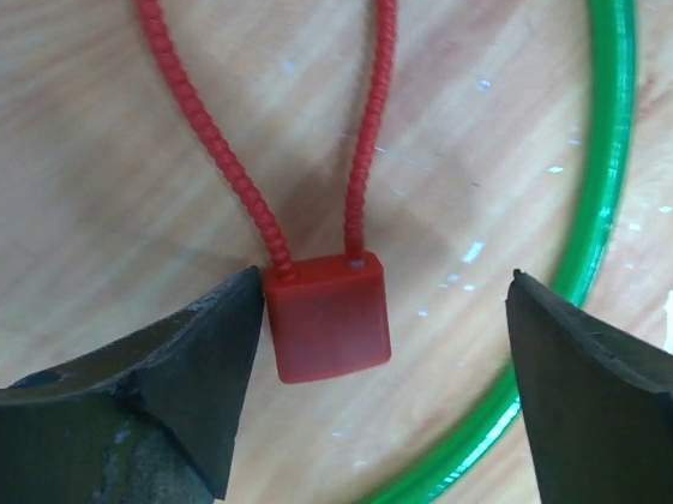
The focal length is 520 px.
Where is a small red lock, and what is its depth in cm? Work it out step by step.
Position in the image: (325, 303)
Edge pixels: (270, 327), (386, 307)
Size in the image = √((386 - 270)² + (327 - 307)²) = 118 px
Physical size ≈ 3.3 cm
Depth = focal length × physical size / size in the image = 520 × 3.3 / 118 = 14.5 cm
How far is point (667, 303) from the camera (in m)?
0.21
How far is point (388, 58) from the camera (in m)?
0.14
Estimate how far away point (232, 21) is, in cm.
12.6
